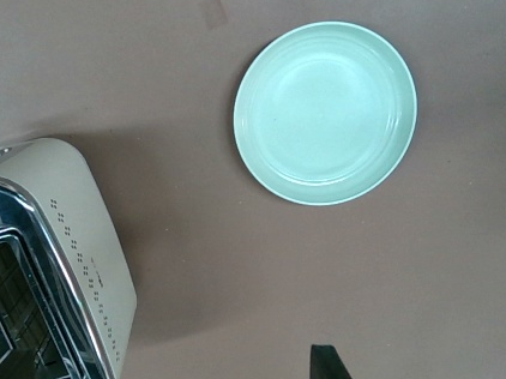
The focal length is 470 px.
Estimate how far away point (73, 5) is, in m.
0.48
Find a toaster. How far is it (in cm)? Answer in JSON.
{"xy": [16, 218], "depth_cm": 35.4}
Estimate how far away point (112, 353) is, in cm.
41.7
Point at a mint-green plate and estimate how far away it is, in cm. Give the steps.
Location: (325, 110)
Edge pixels: (325, 22), (325, 204)
Apparent size = 204 - 22 = 182 px
Physical size ≈ 20.0 cm
Distance = focal length × physical size / apparent size = 470 × 20.0 / 182 = 51.6 cm
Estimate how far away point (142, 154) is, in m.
0.53
